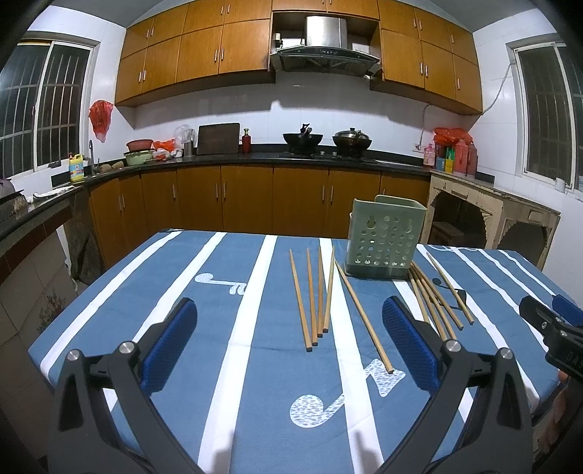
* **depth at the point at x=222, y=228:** 168.7 cm
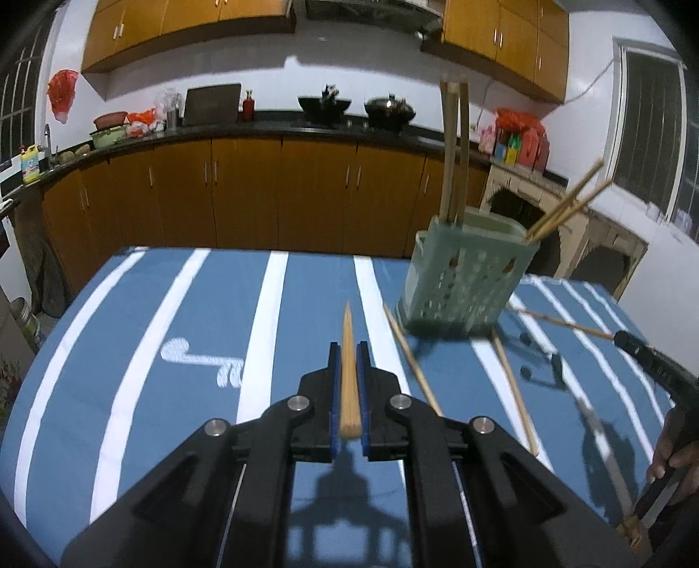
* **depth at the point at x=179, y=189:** 122.9 cm
